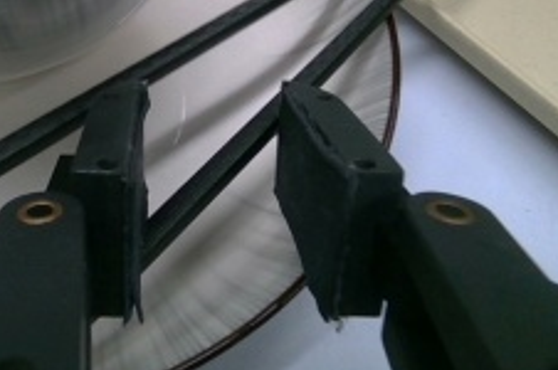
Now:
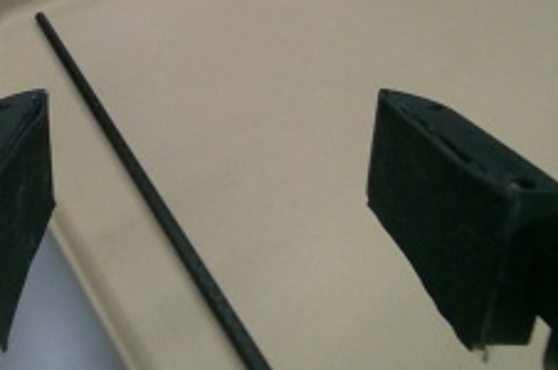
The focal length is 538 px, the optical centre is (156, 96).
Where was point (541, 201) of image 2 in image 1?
on the gripper
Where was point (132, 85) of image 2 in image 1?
out of view
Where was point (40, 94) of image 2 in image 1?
on the gripper
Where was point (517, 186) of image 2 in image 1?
on the gripper
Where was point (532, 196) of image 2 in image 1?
on the gripper
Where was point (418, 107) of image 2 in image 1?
on the gripper
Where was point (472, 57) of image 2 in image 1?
out of view
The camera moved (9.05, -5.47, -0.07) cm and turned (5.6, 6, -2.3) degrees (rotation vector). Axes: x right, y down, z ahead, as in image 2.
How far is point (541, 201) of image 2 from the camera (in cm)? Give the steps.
Same point in image 1: it moves with the camera, so can't triangulate
Depth by eye: about 6.6 cm
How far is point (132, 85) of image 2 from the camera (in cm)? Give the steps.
Same point in image 1: out of view, so can't triangulate
Depth by eye: about 22.3 cm
